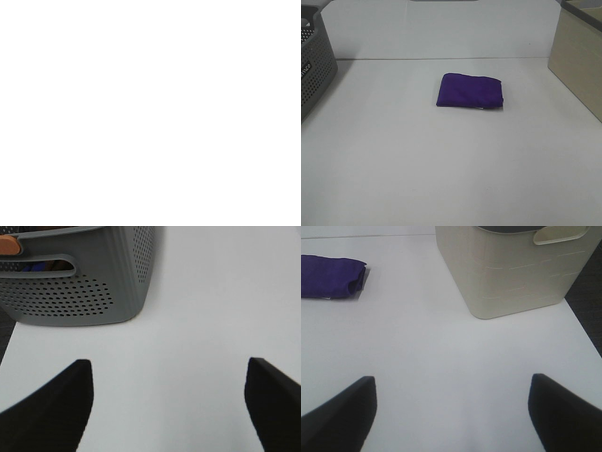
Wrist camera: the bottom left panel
finger-to-basket at pixel (86, 291) gap	29.7 cm.
